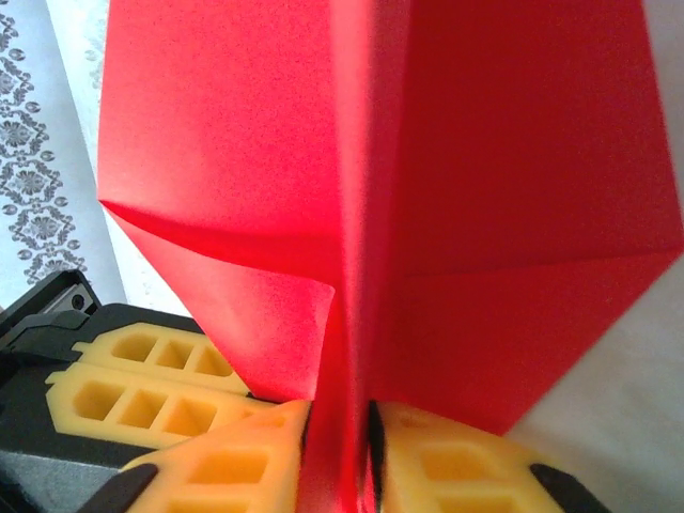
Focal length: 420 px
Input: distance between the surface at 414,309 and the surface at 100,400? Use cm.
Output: 8.5 centimetres
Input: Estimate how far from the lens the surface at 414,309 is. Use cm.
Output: 7.8 centimetres
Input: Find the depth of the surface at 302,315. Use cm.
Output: 8.5 centimetres
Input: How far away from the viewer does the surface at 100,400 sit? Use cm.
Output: 10.7 centimetres
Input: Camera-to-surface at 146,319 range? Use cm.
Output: 12.9 centimetres
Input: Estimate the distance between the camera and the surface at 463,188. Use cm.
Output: 6.8 centimetres
